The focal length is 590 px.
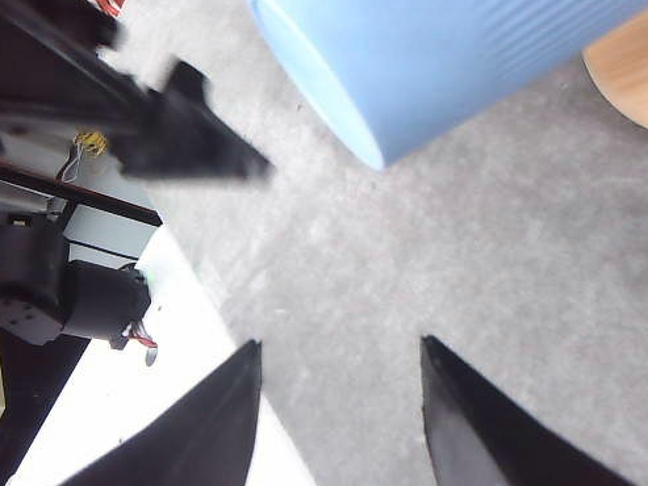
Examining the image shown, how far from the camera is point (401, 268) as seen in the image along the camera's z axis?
1.033 feet

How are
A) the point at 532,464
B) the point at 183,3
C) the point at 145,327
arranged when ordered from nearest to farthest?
the point at 532,464, the point at 145,327, the point at 183,3

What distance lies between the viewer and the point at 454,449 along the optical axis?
98mm

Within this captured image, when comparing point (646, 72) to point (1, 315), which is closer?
point (646, 72)

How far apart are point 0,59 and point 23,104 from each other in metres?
0.015

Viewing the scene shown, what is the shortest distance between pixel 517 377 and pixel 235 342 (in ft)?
0.675

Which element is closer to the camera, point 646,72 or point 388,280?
point 646,72

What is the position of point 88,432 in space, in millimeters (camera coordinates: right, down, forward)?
(-200, 161, 522)

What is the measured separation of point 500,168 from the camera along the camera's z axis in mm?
285

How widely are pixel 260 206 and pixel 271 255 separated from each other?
4.3 centimetres

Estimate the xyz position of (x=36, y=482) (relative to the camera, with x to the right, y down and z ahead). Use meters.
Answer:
(-0.268, 0.223, 0.575)

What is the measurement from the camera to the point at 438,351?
0.119m

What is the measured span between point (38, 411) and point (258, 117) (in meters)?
0.600

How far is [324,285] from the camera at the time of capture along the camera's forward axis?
1.164 feet

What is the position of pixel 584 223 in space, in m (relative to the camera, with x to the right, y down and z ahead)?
(0.109, -0.008, 0.248)

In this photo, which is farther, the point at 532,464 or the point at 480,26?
the point at 480,26

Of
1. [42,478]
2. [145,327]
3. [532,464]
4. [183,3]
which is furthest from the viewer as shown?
[183,3]

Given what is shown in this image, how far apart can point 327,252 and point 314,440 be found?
4.19 inches

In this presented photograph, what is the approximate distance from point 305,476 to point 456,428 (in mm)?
252

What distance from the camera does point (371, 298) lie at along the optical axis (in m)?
0.325

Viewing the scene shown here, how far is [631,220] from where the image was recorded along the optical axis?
23.4cm

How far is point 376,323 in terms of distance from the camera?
0.317 m

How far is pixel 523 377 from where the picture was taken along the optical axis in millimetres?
251
